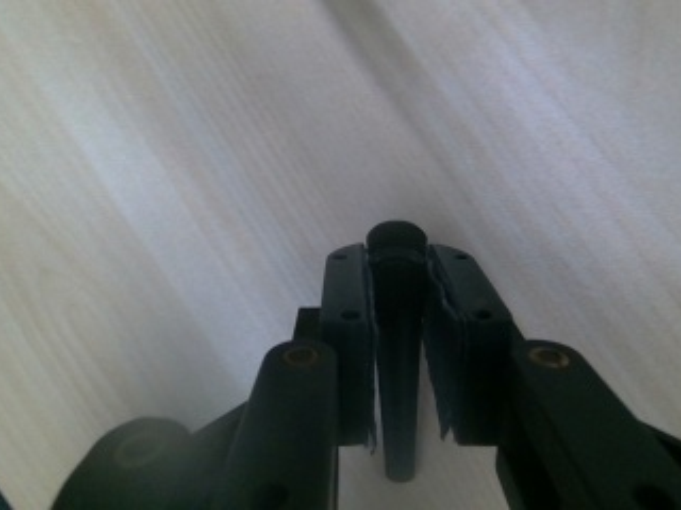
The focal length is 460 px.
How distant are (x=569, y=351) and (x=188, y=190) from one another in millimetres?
104

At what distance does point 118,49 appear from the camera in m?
0.127

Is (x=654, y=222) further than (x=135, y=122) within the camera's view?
No

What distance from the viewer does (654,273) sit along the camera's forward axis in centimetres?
10.8

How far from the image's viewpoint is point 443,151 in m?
0.113

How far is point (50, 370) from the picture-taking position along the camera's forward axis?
6.13 inches

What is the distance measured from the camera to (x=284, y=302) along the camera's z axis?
5.17 inches

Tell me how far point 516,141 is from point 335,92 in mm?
46

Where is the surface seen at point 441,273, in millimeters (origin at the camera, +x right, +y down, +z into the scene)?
(19, 3, 85)

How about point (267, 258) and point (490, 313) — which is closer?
point (490, 313)

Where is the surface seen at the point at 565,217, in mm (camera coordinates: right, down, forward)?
(54, -9, 110)

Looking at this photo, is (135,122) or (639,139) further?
(135,122)

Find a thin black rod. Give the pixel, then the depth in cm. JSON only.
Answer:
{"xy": [396, 351], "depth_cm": 9.3}

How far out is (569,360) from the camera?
0.221 ft

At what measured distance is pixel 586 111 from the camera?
4.10 inches

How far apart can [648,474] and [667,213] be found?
0.259 feet

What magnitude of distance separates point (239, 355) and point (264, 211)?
44mm

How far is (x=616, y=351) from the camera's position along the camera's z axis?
11.4cm
